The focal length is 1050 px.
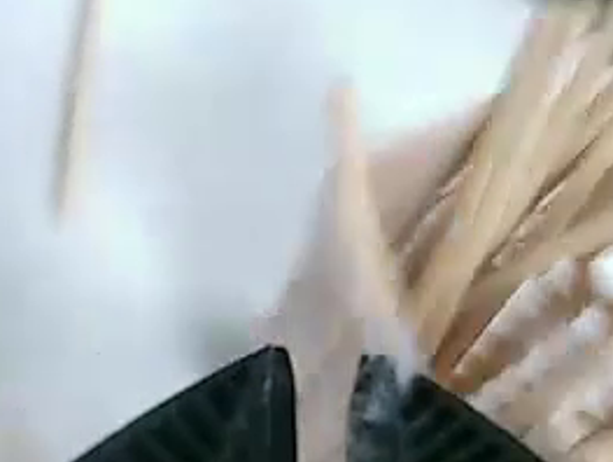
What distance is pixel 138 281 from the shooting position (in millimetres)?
359

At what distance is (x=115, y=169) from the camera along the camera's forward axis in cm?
37.8

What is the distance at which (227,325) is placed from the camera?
1.177ft

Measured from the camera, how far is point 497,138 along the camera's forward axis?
8.74 inches

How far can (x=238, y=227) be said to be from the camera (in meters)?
0.378

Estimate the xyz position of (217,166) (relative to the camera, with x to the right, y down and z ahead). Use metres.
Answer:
(-0.033, -0.024, 0.388)

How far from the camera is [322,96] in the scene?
413 mm

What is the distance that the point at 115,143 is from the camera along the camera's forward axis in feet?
1.255

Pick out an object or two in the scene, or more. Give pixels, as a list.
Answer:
- single wooden chopstick (357, 218)

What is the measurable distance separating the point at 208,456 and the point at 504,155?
0.126 metres

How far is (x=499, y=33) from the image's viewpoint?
1.478ft

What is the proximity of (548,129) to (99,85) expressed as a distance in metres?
0.216

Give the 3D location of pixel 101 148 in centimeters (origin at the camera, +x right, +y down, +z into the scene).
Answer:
(-7.4, -3.0, 38.1)
